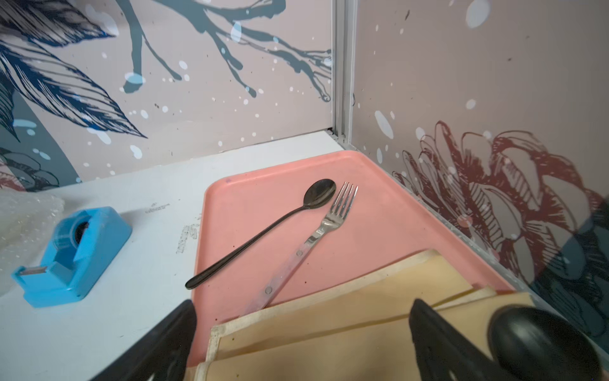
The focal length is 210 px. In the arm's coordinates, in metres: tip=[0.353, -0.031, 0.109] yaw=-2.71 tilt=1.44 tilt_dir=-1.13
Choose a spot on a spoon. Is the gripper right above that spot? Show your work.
Spoon: pixel (263, 231)
Spot straight below the gripper: below the picture
Offset right in the picture ~ -0.054 m
Offset up in the picture ~ 0.139 m
Picture right, in the arm's axes = (cos(yaw), sin(yaw)) = (cos(-2.71), sin(-2.71)) = (-0.908, -0.418)
Picture up, in the arm's axes = (-sin(yaw), cos(yaw)) = (0.418, -0.908)
Move = offset right * picture right + offset up * picture up = -0.054 * (-0.908, -0.418) + 0.139 * (0.418, -0.908) = (0.107, -0.104) m
New position = tip + move = (0.353, -0.031) + (0.107, -0.104) = (0.460, -0.135) m
Length of the move = sqrt(0.107**2 + (-0.104)**2) = 0.149 m
Lined up (within 0.02 m)? 0.149 >= 0.02, so no
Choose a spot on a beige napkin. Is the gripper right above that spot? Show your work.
Beige napkin: pixel (362, 310)
Spot straight below the gripper: below the picture
Offset right in the picture ~ 0.046 m
Offset up in the picture ~ 0.046 m
Picture right, in the arm's axes = (cos(yaw), sin(yaw)) = (cos(-2.71), sin(-2.71)) = (-0.908, -0.418)
Picture up, in the arm's axes = (-sin(yaw), cos(yaw)) = (0.418, -0.908)
Move = offset right * picture right + offset up * picture up = 0.046 * (-0.908, -0.418) + 0.046 * (0.418, -0.908) = (-0.023, -0.061) m
New position = tip + move = (0.353, -0.031) + (-0.023, -0.061) = (0.330, -0.092) m
Length of the move = sqrt((-0.023)**2 + (-0.061)**2) = 0.065 m
Lined up (within 0.02 m)? 0.065 >= 0.02, so no
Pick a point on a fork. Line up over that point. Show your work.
Fork: pixel (318, 234)
Spot straight below the gripper: below the picture
Offset right in the picture ~ 0.014 m
Offset up in the picture ~ 0.130 m
Picture right, in the arm's axes = (cos(yaw), sin(yaw)) = (cos(-2.71), sin(-2.71)) = (-0.908, -0.418)
Picture up, in the arm's axes = (-sin(yaw), cos(yaw)) = (0.418, -0.908)
Move = offset right * picture right + offset up * picture up = 0.014 * (-0.908, -0.418) + 0.130 * (0.418, -0.908) = (0.042, -0.124) m
New position = tip + move = (0.353, -0.031) + (0.042, -0.124) = (0.395, -0.155) m
Length of the move = sqrt(0.042**2 + (-0.124)**2) = 0.131 m
Lined up already (within 0.02 m)? 0.131 >= 0.02, so no
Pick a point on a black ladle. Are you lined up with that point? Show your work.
Black ladle: pixel (540, 340)
Spot straight below the gripper: below the picture
Offset right in the picture ~ 0.158 m
Offset up in the picture ~ 0.018 m
Picture right, in the arm's axes = (cos(yaw), sin(yaw)) = (cos(-2.71), sin(-2.71)) = (-0.908, -0.418)
Picture up, in the arm's axes = (-sin(yaw), cos(yaw)) = (0.418, -0.908)
Move = offset right * picture right + offset up * picture up = 0.158 * (-0.908, -0.418) + 0.018 * (0.418, -0.908) = (-0.136, -0.082) m
New position = tip + move = (0.353, -0.031) + (-0.136, -0.082) = (0.217, -0.113) m
Length of the move = sqrt((-0.136)**2 + (-0.082)**2) = 0.159 m
Lined up (within 0.02 m)? 0.159 >= 0.02, so no
